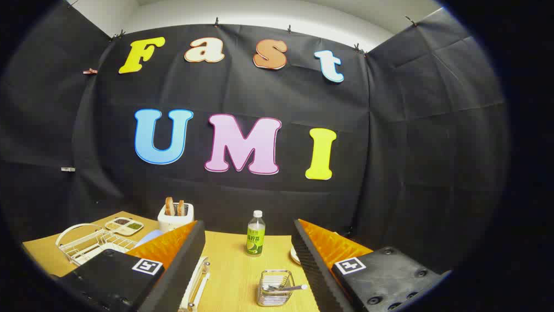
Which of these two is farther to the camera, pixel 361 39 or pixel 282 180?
pixel 361 39

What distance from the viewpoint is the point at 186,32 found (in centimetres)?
75.4

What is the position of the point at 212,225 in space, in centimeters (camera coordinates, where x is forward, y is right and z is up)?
(77.2, -30.0, -39.0)

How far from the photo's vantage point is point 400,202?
2.537 ft

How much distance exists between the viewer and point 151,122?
70.8 centimetres

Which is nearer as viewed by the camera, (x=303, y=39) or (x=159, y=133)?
(x=159, y=133)

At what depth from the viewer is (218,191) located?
30.89 inches

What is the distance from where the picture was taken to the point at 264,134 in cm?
84.6

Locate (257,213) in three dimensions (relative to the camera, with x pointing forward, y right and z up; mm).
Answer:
(556, -59, -216)

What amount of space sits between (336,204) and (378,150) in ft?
1.431

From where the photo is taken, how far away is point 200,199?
763mm

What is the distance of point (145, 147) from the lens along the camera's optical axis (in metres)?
0.699

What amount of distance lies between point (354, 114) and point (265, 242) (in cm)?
91.0

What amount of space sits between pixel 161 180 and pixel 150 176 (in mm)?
65

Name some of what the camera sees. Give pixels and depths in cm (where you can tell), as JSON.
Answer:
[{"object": "small wire mesh basket", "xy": [274, 296]}, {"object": "compartment tray", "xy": [125, 226], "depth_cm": 49.0}, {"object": "wooden table", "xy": [230, 302]}, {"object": "white wire dish rack", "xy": [88, 244]}, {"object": "green-labelled bottle", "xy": [255, 234], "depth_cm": 53.6}, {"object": "white toaster", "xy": [175, 221], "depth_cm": 46.5}]

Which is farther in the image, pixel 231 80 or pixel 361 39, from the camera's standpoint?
pixel 361 39

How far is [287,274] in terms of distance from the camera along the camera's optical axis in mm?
456

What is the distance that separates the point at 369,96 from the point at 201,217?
1285mm
